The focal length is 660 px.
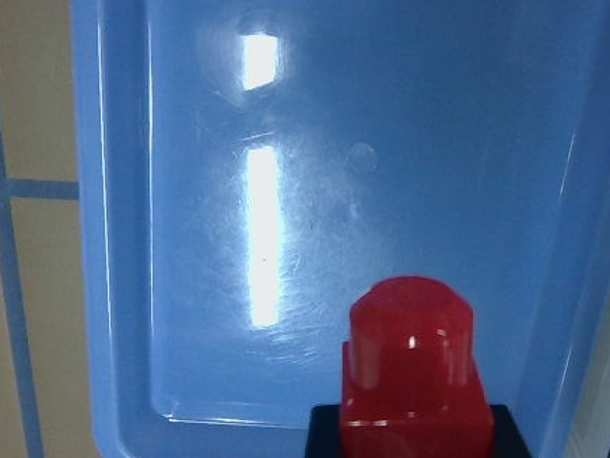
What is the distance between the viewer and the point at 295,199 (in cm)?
35.6

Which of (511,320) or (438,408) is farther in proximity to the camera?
(511,320)

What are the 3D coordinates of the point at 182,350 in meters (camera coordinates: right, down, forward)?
(-0.073, 0.073, 0.404)

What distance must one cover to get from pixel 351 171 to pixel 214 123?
2.96 inches

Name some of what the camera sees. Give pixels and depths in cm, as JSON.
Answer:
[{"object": "red block", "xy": [413, 392], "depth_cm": 13.3}]

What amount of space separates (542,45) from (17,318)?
0.33 m

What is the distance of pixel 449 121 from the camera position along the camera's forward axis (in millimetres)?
332

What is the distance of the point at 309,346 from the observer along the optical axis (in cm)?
39.8

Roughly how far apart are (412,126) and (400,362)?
8.72 inches

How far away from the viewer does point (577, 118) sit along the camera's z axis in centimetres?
32.3

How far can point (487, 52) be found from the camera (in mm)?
316

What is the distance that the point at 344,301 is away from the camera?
383 millimetres

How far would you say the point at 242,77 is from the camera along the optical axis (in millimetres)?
328

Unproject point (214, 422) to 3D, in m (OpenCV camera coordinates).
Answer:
(-0.056, 0.121, 0.421)

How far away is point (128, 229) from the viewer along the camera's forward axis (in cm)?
34.8

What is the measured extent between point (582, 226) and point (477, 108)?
0.269 ft
